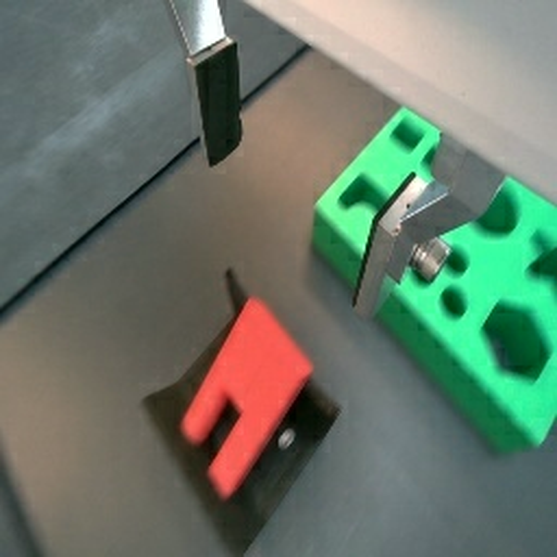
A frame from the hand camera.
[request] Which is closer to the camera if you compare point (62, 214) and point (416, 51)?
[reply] point (416, 51)
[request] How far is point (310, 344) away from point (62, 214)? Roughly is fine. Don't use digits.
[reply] twenty-eight centimetres
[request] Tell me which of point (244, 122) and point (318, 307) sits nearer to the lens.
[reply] point (318, 307)
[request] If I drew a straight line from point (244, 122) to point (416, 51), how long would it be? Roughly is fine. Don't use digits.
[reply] thirty-nine centimetres
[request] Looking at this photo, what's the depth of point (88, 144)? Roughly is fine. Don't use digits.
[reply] thirty-six centimetres
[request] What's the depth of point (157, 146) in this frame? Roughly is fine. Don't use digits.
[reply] thirty-nine centimetres
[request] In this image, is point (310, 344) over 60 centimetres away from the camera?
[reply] no
